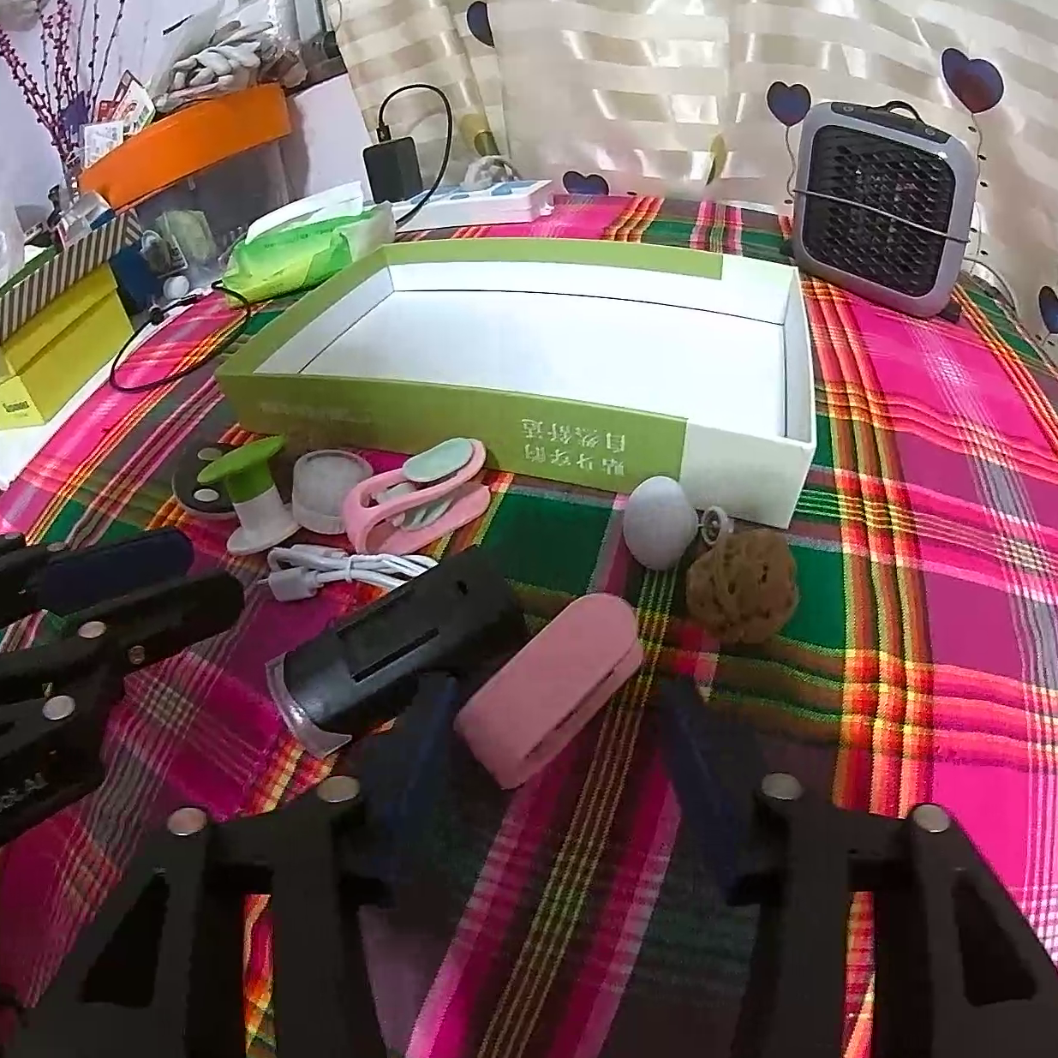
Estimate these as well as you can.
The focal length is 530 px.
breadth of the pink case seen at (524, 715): 2.1 cm
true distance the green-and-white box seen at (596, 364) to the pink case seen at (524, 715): 16.7 cm
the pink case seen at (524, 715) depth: 10.7 cm
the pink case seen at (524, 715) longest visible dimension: 4.7 cm
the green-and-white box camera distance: 22.2 cm
